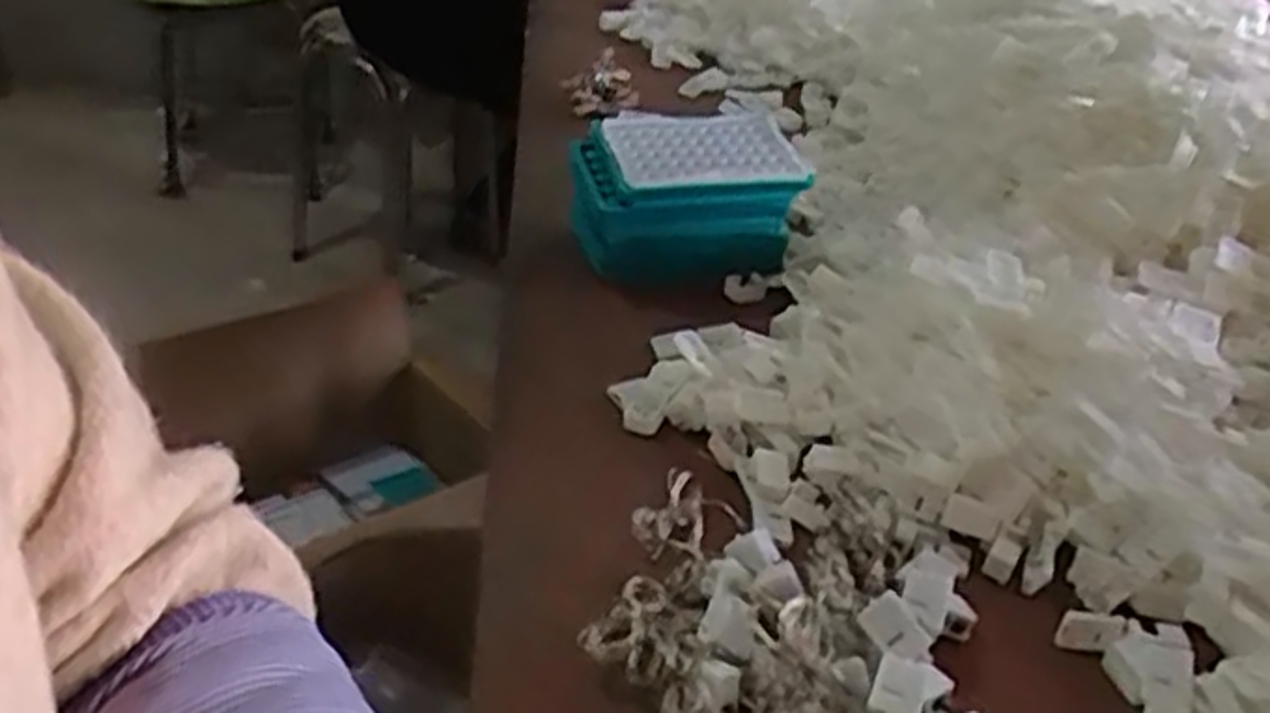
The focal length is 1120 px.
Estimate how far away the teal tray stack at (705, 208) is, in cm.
78.1
